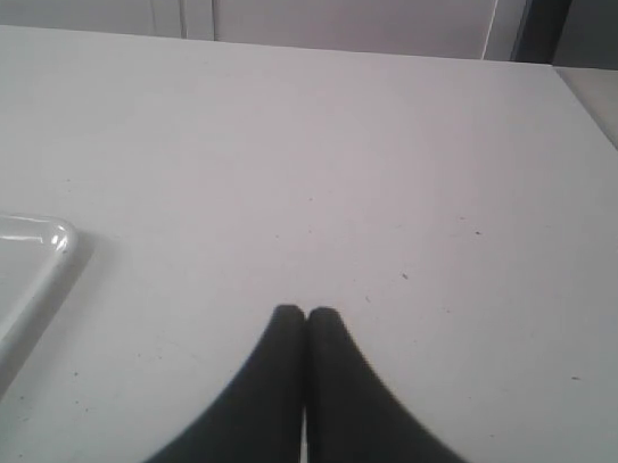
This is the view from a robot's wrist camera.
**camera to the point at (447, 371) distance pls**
Approximately 32.0 cm

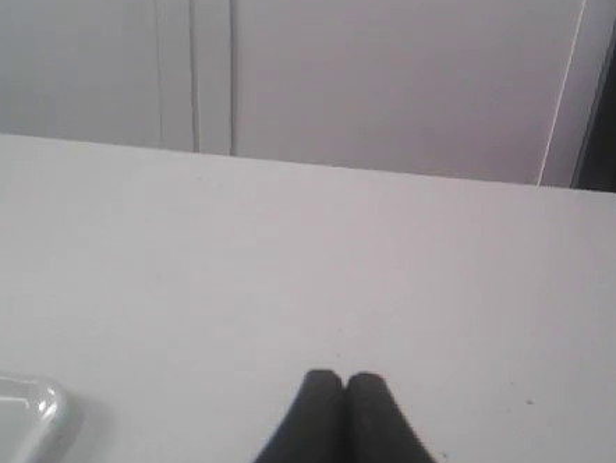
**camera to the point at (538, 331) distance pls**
Approximately 50.6 cm

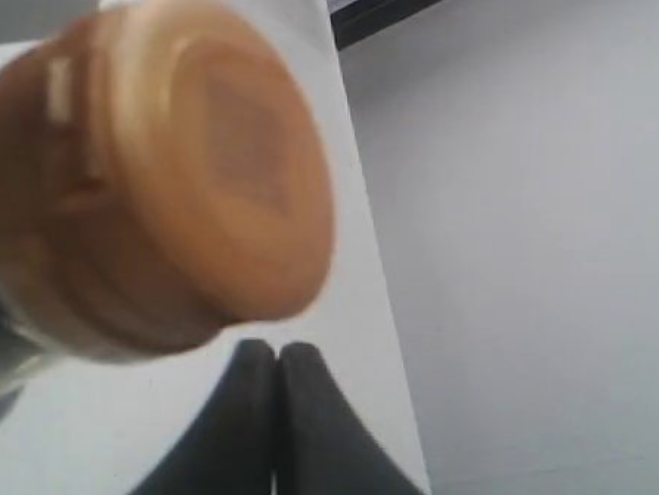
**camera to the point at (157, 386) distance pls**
Approximately 41.2 cm

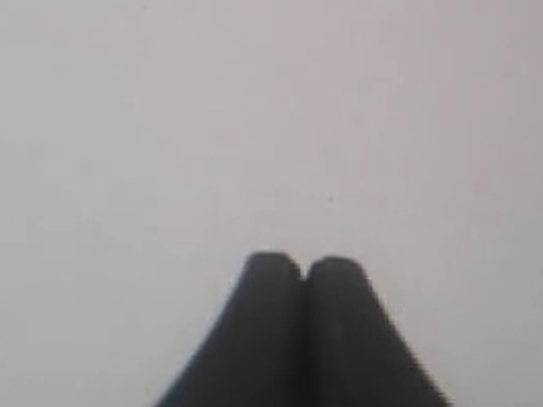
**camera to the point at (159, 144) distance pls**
Approximately 55.1 cm

